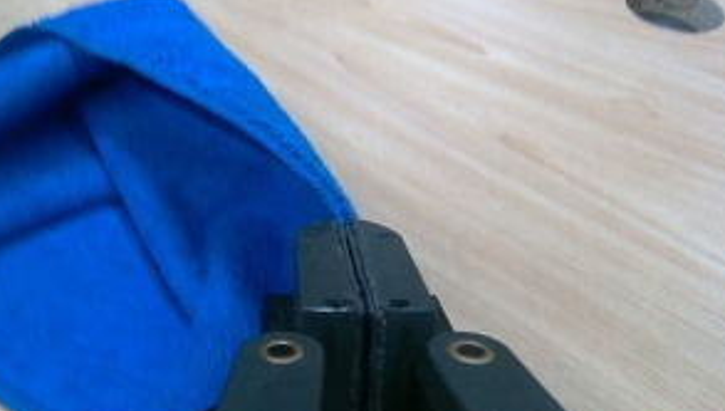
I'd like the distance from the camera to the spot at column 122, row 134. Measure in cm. ~18.0 cm
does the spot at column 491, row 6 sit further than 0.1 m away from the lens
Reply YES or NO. YES
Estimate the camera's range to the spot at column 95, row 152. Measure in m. ~0.186 m
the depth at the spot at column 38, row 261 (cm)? ~17.7 cm
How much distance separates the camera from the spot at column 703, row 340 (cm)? ~18.9 cm
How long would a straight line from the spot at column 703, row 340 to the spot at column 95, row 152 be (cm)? ~21.8 cm
